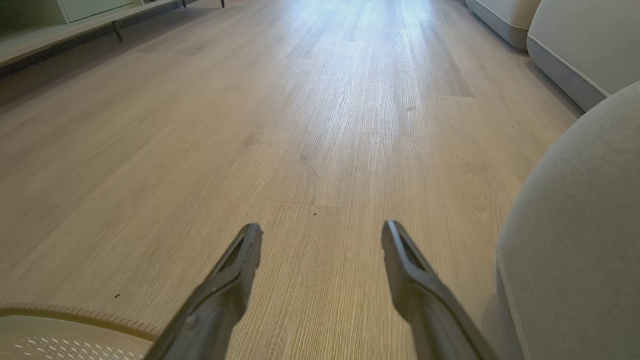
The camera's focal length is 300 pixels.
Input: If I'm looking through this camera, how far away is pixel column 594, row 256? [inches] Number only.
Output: 8.5
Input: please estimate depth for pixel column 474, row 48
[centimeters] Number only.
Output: 148.0
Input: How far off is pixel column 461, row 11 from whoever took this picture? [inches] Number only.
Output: 84.1
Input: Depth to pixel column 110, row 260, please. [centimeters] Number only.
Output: 51.8
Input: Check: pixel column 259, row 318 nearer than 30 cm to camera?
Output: no
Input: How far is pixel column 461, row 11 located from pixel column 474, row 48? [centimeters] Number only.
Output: 88.6
